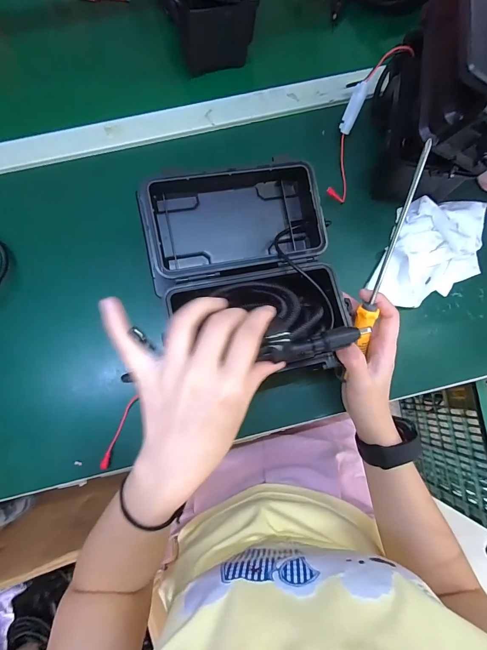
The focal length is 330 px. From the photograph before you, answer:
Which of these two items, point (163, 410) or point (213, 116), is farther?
point (213, 116)

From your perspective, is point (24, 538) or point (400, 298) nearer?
point (400, 298)

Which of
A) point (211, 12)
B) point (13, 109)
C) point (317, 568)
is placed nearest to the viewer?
point (317, 568)

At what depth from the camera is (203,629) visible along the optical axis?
0.699ft

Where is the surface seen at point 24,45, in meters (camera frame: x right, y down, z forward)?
(-0.449, -0.571, 0.677)

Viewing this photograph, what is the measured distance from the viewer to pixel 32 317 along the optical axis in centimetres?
42.0

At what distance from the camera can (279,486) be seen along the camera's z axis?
0.442 metres

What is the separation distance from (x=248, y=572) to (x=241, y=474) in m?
0.223

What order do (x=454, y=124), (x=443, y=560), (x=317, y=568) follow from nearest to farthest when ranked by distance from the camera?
(x=317, y=568) → (x=454, y=124) → (x=443, y=560)

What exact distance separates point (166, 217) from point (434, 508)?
0.422 metres

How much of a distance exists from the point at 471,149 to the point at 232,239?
25.0cm

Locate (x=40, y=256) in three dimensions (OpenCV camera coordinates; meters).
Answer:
(-0.263, -0.089, 0.428)

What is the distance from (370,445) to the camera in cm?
35.8

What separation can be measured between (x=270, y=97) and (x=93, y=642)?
0.611 meters

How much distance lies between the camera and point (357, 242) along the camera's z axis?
0.444 m

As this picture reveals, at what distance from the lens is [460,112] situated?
299 millimetres

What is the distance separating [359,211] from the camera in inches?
17.25

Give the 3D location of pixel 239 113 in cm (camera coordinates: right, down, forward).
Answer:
(-0.6, -28.9, 45.3)

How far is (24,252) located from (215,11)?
14.64 inches

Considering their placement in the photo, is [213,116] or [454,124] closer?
[454,124]

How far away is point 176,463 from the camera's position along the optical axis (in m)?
0.235

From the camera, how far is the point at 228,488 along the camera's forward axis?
0.468 m

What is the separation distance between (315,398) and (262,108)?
1.293 ft
